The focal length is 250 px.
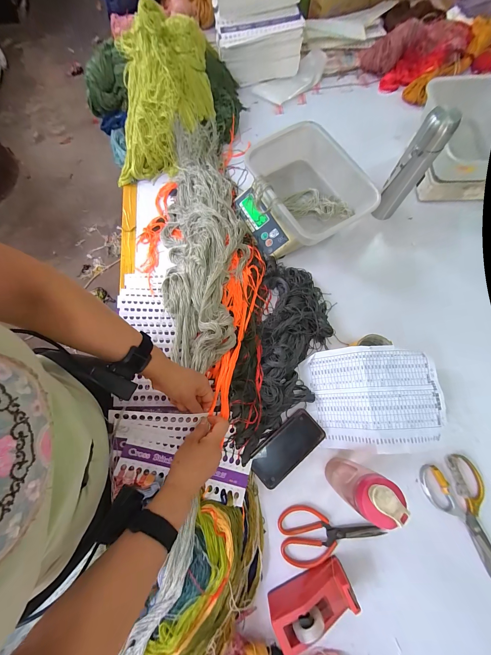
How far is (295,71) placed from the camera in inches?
33.14

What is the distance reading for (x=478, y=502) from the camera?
1.621 feet

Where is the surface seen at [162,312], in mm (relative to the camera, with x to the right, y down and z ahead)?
(-197, -30, 581)

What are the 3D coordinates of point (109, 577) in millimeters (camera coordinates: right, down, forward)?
(-153, 280, 254)

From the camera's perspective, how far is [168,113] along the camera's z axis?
65.8cm

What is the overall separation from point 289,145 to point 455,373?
67.3cm

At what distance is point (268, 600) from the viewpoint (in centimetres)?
42.1

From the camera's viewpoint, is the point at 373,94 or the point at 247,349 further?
the point at 373,94

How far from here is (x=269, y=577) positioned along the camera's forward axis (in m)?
0.46

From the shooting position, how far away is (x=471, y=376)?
1.974 ft

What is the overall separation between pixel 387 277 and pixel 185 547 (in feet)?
2.48

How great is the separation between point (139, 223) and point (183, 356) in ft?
1.32

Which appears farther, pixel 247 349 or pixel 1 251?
pixel 247 349

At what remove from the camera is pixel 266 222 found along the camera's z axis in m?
0.65

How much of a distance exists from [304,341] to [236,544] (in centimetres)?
41.8

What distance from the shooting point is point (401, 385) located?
1.627 ft

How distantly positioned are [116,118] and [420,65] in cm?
94.0

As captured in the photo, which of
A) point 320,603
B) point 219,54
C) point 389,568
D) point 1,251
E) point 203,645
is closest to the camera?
point 1,251

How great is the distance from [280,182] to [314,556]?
842 millimetres

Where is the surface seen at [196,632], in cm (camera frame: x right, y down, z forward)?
(-7.9, 48.9, 36.1)

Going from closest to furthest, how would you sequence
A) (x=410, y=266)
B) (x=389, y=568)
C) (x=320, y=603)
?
(x=320, y=603) → (x=389, y=568) → (x=410, y=266)

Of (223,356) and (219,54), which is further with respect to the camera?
(219,54)

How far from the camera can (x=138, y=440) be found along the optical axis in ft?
1.39
